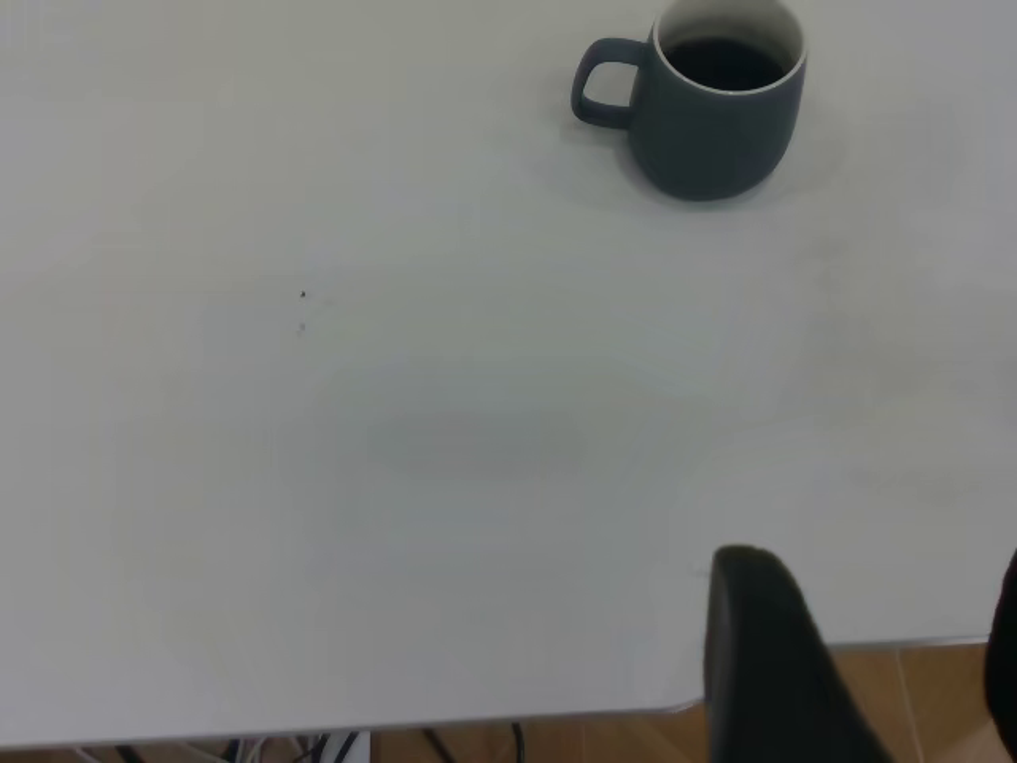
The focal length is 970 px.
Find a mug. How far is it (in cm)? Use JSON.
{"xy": [715, 104], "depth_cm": 49.6}
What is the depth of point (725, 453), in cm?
50.3
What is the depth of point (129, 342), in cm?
53.5
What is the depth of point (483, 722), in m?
0.453
